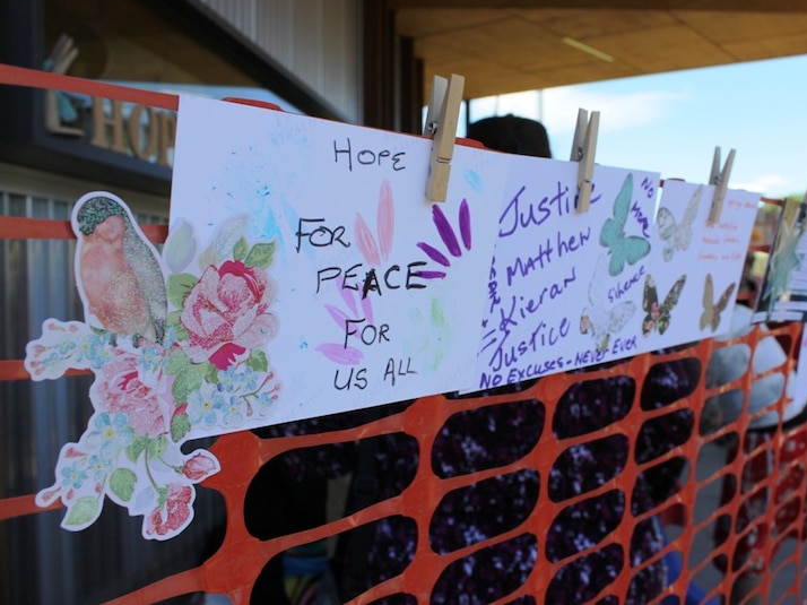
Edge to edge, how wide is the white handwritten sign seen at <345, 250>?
20.7 centimeters
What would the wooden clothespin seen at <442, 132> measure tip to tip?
6.9 centimeters
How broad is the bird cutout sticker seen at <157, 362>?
11.2 centimeters
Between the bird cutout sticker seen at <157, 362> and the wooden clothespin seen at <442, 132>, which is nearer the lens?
the bird cutout sticker
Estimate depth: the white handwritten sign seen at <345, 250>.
43.8 centimeters
